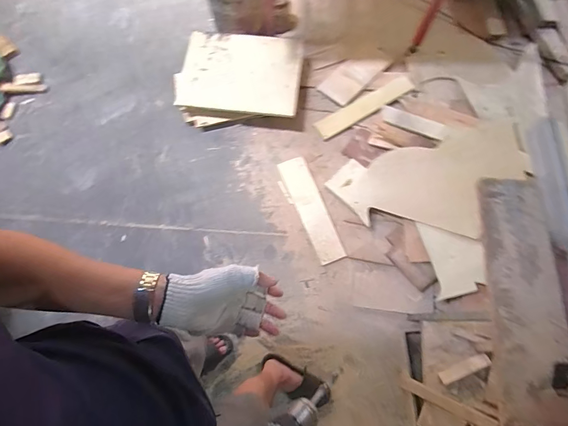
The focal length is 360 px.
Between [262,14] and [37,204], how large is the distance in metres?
1.22

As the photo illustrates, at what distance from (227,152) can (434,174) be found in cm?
83.0

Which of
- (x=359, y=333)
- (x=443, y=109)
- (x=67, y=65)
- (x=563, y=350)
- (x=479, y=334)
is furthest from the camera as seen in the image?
(x=67, y=65)

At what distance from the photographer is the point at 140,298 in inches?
16.53

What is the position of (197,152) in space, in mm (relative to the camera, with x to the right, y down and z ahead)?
(-366, -258, 1525)

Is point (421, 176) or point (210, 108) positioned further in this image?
point (210, 108)

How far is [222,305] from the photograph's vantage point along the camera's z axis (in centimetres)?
45.2

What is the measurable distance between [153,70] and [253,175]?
65.2cm

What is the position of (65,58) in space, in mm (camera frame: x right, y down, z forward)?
(-1058, -747, 1744)

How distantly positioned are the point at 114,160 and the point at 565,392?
1.59 m

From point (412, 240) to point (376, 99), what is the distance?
2.029 ft

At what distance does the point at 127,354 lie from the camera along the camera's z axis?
1.433ft

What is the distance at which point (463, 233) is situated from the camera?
1285mm

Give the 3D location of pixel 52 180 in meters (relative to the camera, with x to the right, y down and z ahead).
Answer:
(-0.972, -0.137, 1.508)

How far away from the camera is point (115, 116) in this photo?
1575 mm

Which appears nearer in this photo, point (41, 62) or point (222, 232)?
point (222, 232)

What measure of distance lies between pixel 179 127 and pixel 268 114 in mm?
390

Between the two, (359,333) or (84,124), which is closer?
(359,333)

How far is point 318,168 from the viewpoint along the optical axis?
1501 mm

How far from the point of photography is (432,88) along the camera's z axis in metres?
1.53

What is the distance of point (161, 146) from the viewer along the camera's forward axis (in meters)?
1.52

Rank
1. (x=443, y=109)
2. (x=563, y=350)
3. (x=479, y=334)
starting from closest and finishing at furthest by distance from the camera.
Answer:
1. (x=563, y=350)
2. (x=479, y=334)
3. (x=443, y=109)

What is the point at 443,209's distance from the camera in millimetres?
1311
